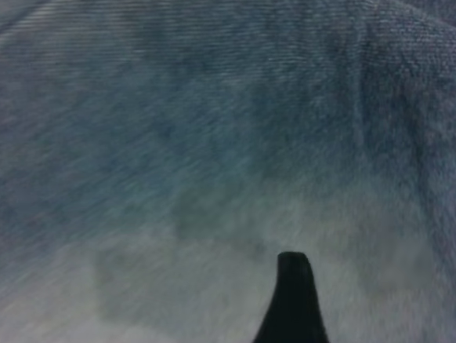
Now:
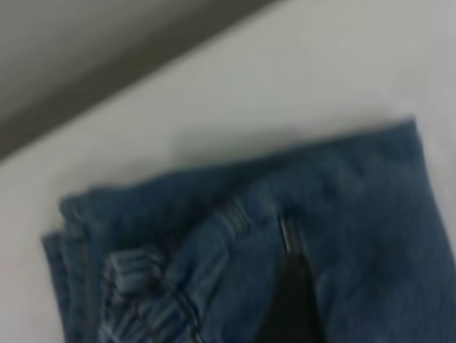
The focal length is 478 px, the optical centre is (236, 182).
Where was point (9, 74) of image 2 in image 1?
out of view
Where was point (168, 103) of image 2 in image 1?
out of view
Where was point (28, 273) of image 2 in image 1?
out of view
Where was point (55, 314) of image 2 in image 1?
out of view
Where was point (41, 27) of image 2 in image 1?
out of view
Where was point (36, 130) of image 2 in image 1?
out of view
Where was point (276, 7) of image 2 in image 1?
out of view
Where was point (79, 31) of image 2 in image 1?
out of view
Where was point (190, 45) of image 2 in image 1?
out of view
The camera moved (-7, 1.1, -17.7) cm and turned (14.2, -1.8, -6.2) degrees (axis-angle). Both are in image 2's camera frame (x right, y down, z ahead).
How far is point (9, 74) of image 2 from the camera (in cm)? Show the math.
In image 1: out of view, so can't triangulate
Depth by eye ≈ 35.1 cm
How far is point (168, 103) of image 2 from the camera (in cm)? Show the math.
In image 1: out of view, so can't triangulate
Depth by eye ≈ 34.3 cm
